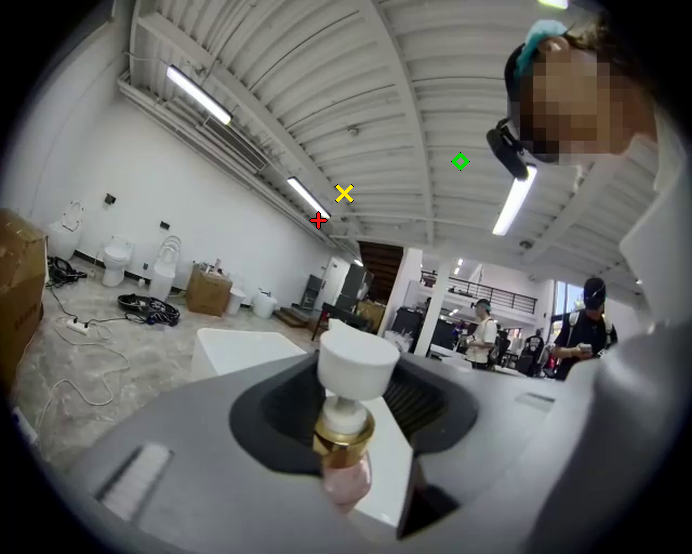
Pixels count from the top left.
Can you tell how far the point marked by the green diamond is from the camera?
136cm
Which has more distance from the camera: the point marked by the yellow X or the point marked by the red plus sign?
the point marked by the red plus sign
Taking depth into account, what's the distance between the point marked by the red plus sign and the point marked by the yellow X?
152cm
